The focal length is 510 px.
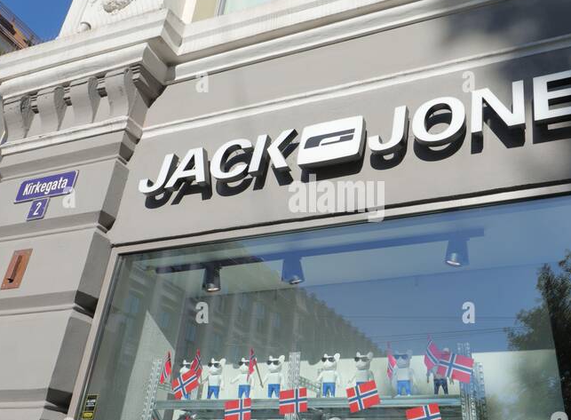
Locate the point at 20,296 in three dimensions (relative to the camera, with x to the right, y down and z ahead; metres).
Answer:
(-1.85, 0.62, 3.77)

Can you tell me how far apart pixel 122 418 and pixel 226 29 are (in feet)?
10.3

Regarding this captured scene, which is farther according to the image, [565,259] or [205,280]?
[205,280]

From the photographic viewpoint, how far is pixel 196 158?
3.84 metres

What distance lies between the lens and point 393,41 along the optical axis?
3.74m

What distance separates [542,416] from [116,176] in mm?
3375

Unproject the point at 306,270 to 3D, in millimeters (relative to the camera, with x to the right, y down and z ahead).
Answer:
(161, 421, 3444)

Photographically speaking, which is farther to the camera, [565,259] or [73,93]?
[73,93]

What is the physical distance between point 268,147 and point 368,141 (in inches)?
29.2

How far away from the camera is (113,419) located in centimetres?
342

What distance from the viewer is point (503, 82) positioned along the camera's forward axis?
124 inches

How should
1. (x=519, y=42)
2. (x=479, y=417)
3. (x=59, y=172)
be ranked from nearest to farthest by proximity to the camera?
(x=479, y=417) → (x=519, y=42) → (x=59, y=172)

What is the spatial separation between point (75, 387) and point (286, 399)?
139 centimetres

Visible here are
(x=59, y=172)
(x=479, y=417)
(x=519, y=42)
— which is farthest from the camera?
(x=59, y=172)

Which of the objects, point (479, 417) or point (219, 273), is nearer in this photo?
point (479, 417)

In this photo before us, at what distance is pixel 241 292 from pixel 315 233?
76 centimetres

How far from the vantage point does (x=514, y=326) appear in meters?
2.78

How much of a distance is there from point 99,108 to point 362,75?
2246mm

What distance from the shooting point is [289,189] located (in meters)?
3.45

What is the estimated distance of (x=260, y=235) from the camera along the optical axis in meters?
3.45

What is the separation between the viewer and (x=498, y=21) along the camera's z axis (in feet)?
11.2

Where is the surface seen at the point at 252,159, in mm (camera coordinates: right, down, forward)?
(-211, -345, 3617)

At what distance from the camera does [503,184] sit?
9.17 ft
